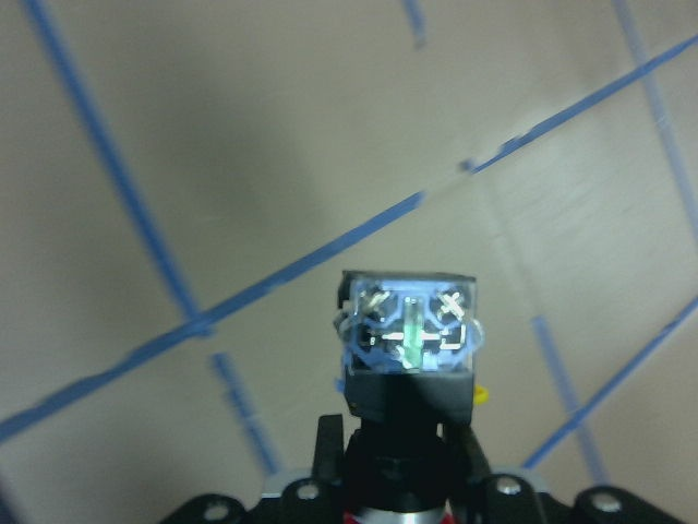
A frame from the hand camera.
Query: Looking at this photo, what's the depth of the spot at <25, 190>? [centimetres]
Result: Roughly 27.3 cm.
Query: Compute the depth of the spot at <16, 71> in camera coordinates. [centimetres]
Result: Roughly 27.5 cm.
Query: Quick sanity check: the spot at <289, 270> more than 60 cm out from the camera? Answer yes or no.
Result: No.
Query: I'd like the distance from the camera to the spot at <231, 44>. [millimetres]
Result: Roughly 327 mm.
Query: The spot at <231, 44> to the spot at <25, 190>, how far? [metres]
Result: Roughly 0.152 m.
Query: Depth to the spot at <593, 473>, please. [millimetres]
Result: Roughly 448 mm.
